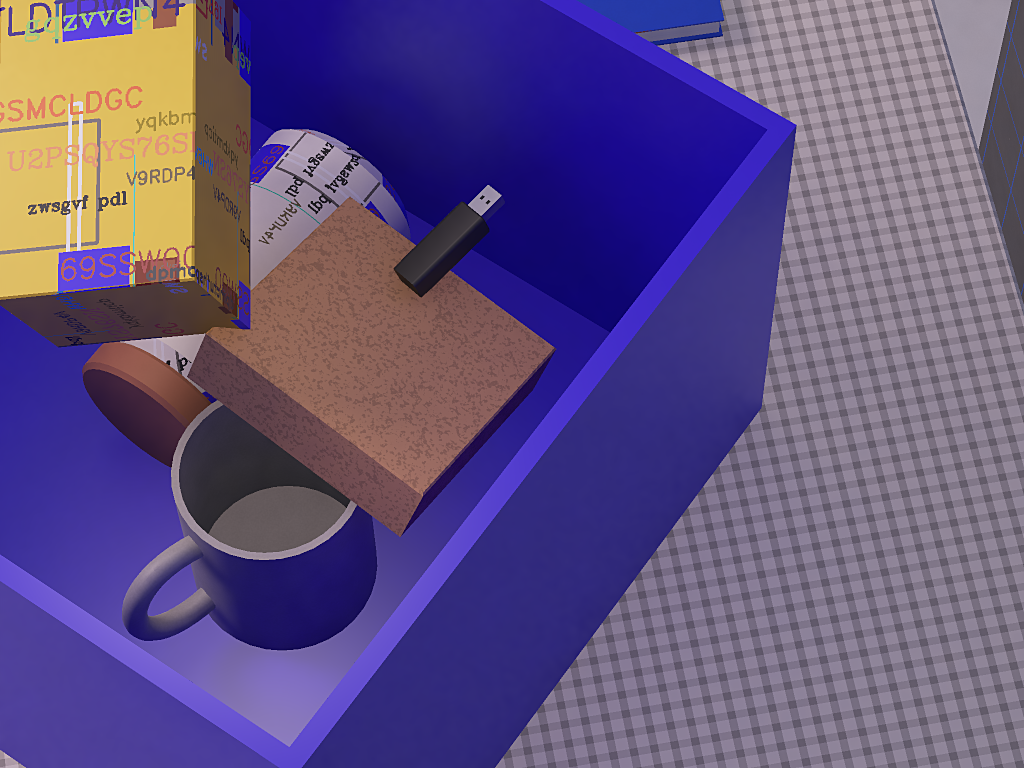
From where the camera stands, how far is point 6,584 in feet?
3.427

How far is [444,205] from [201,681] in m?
0.229

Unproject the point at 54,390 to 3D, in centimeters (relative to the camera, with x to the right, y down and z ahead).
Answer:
(-19.2, 0.3, 132.4)

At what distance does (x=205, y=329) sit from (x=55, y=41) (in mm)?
121

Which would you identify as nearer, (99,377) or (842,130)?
(99,377)

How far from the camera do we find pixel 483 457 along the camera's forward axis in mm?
1306

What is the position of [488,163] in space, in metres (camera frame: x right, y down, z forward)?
(-0.010, -0.090, 1.279)

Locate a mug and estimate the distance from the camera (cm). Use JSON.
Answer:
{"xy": [260, 517], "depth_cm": 129.1}

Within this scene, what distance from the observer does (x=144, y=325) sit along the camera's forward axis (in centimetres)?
118.0

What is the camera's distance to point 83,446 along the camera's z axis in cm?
131.1

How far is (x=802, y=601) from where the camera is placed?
1278 mm

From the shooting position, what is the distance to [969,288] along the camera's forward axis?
1.344m

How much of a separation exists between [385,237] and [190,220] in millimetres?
125

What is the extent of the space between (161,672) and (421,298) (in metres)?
0.249

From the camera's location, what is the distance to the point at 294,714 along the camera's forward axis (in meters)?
1.254

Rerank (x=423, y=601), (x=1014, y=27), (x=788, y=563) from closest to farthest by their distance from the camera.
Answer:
(x=423, y=601) < (x=788, y=563) < (x=1014, y=27)

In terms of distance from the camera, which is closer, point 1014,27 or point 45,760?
point 45,760

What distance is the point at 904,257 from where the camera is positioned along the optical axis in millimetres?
1352
